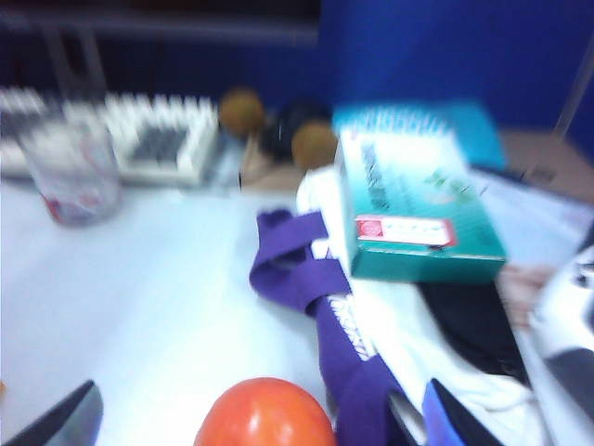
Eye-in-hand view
The distance from the camera to the surface at (453,39) minus the distance to the orange near (264,415) comes out to 0.337m.
The depth offset of the surface at (168,43) relative to the teal box near (419,214) is 0.247m.
The camera sees the purple strap near (306,278) at a depth of 0.313m.
